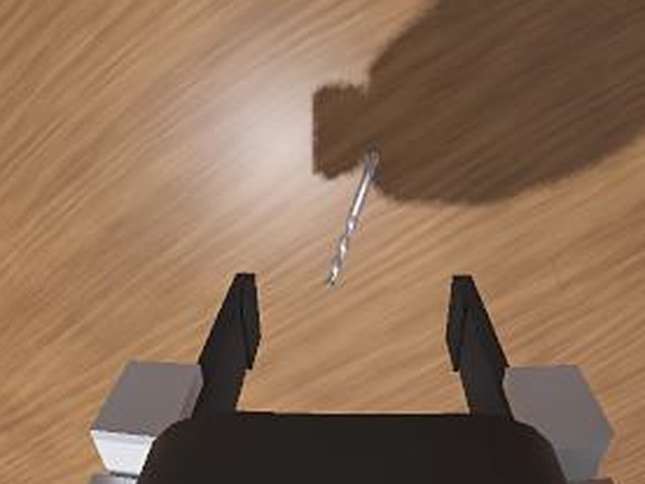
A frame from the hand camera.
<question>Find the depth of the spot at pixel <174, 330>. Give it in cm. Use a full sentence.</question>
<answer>The spot at pixel <174, 330> has a depth from the camera of 25.6 cm.</answer>
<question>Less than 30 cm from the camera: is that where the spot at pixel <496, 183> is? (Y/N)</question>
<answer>Y</answer>
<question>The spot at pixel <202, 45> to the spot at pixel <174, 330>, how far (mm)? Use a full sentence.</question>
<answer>A string stretched from the spot at pixel <202, 45> to the spot at pixel <174, 330> would measure 143 mm.</answer>
